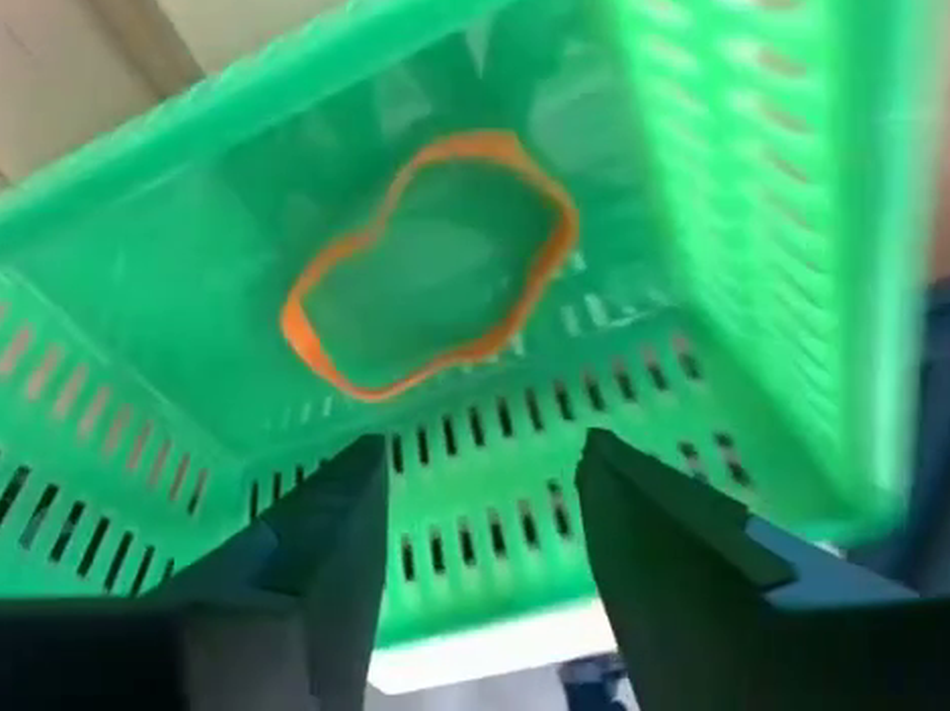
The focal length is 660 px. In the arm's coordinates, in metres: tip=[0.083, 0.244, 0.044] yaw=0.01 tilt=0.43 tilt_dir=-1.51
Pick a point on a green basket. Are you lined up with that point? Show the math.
Green basket: pixel (104, 416)
Where the gripper would land: (475, 290)
Offset right in the picture ≈ -0.082 m
Offset up in the picture ≈ -0.023 m
Picture right, in the arm's axes = (cos(yaw), sin(yaw)) = (cos(0.01), sin(0.01)) = (1.000, 0.010)
Picture up, in the arm's axes = (-sin(yaw), cos(yaw)) = (-0.010, 1.000)
Move = offset right · picture right + offset up · picture up = -0.082 · (1.000, 0.010) + (-0.023) · (-0.010, 1.000) = (-0.082, -0.024) m
Goal = tip + move = (0.083, 0.244) + (-0.082, -0.024) = (0.001, 0.220) m
Distance to move = √((-0.082)² + (-0.024)²) = 0.085 m
Lined up (within 0.02 m)? 0.085 ≥ 0.02, so no
